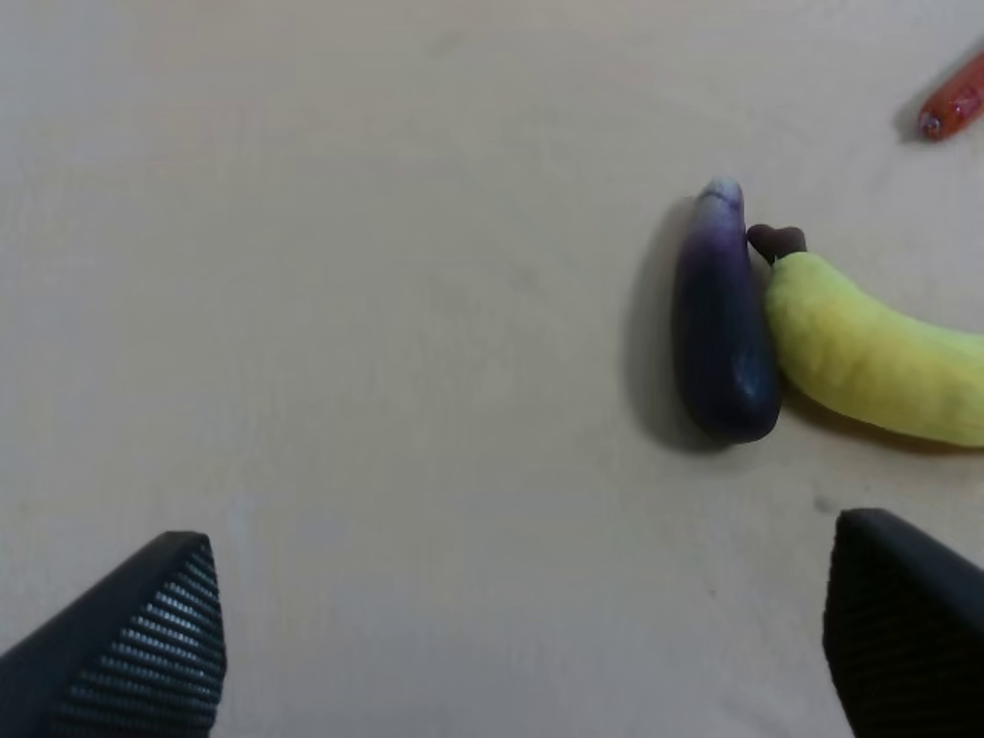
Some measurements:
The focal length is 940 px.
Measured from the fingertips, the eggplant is 286 mm away.
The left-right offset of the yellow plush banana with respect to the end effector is 165 mm right.
